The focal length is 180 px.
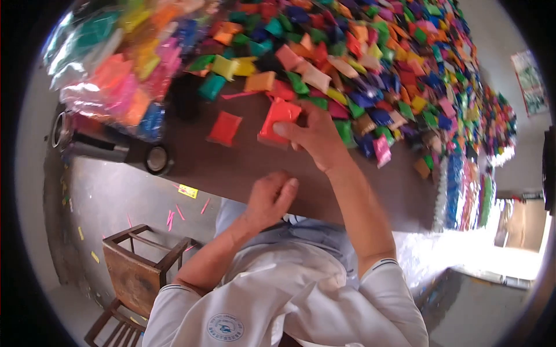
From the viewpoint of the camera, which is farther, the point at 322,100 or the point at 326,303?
the point at 322,100

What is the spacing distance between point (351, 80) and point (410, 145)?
25.0 cm

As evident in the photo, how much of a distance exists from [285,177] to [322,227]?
10.82 inches

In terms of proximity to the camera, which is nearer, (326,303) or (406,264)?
(326,303)

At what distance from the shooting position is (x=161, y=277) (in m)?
0.468

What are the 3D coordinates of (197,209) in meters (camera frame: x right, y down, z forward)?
(-0.512, 0.224, 0.917)

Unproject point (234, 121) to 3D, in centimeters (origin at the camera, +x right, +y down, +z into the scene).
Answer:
(-10.7, -10.1, 34.2)

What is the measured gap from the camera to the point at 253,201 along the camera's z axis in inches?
12.24

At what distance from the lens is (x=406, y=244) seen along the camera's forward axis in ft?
1.897

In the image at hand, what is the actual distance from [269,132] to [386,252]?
31.7 centimetres

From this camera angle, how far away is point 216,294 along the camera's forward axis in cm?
22.3

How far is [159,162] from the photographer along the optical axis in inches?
11.41

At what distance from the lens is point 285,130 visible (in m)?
0.244

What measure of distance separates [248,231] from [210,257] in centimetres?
9.6

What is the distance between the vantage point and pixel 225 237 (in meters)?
0.301

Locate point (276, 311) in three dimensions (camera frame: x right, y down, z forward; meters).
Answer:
(-0.017, 0.220, 0.213)

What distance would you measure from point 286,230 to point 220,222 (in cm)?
18.1

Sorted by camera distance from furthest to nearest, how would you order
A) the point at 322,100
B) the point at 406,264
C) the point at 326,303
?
1. the point at 406,264
2. the point at 322,100
3. the point at 326,303

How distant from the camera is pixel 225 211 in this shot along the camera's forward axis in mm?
444

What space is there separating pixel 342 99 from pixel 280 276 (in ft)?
1.276

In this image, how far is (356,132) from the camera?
38.8cm

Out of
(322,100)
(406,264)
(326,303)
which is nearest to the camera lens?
(326,303)
